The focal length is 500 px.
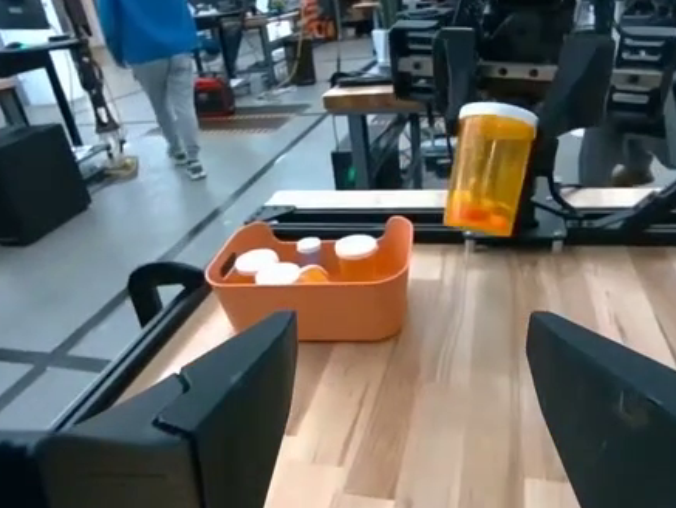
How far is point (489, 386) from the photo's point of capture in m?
0.421

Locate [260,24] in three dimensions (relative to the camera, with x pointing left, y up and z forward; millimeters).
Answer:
(787, 2361, 5183)

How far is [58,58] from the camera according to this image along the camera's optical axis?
3881 millimetres

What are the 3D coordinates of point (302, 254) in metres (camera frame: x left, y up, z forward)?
(0.038, -0.001, 0.553)

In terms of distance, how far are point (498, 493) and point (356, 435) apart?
116mm

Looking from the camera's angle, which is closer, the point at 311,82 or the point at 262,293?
the point at 262,293

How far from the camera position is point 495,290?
54.3 centimetres

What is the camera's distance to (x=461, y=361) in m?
0.453

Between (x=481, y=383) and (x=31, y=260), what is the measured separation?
2.939 metres

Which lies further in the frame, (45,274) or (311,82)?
(311,82)

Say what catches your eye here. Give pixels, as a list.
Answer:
- medicine bottle (492, 169)

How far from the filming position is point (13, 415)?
5.687 feet

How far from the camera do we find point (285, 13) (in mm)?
5252

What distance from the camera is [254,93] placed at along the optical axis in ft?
18.524

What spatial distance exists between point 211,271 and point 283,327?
427mm

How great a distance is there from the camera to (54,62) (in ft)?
12.201

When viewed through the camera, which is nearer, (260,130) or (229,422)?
(229,422)

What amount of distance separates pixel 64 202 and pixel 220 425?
3.510 m
